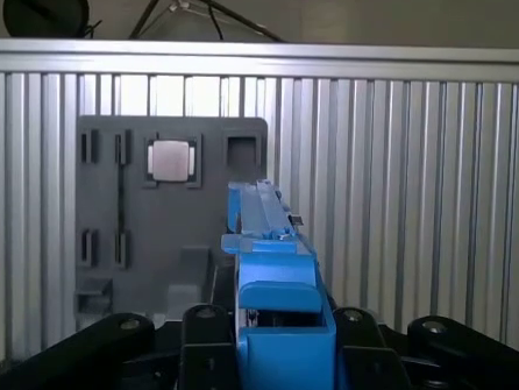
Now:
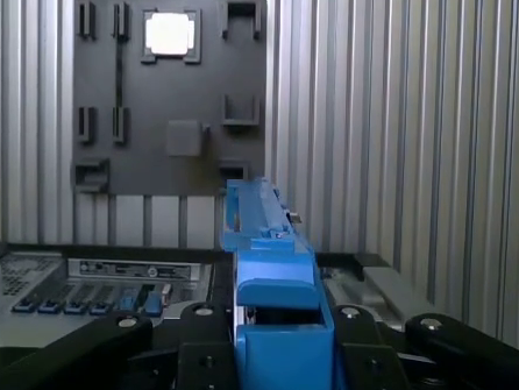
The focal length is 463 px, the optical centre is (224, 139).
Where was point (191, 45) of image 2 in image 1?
[192, 172]
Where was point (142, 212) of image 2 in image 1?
hidden
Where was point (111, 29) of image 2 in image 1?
[112, 153]
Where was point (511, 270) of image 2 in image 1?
hidden
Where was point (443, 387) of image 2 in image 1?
on the gripper
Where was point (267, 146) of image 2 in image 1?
hidden
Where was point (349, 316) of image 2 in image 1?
on the gripper
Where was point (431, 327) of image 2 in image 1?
on the gripper
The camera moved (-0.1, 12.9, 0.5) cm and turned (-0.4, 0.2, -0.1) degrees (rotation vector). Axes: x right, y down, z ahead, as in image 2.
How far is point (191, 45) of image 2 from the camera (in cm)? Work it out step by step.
Match in image 1: (192, 172)
Lens distortion: small
Without the rotation = (192, 172) rotated by (0.4, -0.2, 0.1) degrees = (190, 169)
Parallax in y = 169 - 45 = 124 px
Pixels from centre = 169 - 139 = 30 px
Depth = (focal length * move down - pixels from centre * move ahead) / parallax = (463 * 12.9 - 30 * 0.5) / 124 = (5972.7 - 15) / 124 = 5957.7 / 124 = 48.0 cm
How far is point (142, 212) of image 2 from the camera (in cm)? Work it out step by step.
Match in image 1: hidden, so can't triangulate
Estimated depth ~ 50.2 cm
